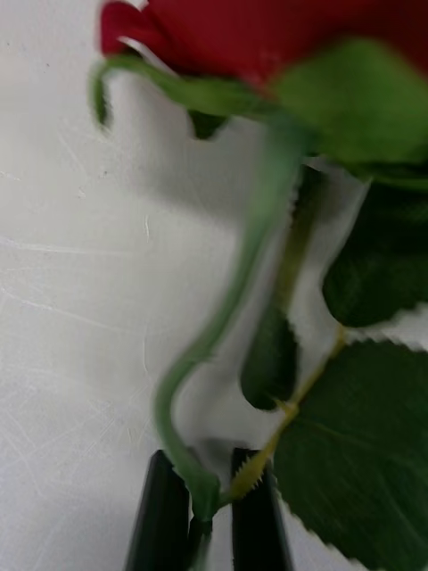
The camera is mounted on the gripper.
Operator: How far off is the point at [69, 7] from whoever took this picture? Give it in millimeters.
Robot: Approximately 84 mm
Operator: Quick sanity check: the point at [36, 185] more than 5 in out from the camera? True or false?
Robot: False
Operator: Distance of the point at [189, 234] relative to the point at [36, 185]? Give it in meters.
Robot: Approximately 0.043 m
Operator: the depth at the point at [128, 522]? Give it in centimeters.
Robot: Approximately 11.1 cm
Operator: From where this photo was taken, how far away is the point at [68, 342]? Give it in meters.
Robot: Approximately 0.100 m
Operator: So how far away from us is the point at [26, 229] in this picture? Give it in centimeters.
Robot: Approximately 9.5 cm
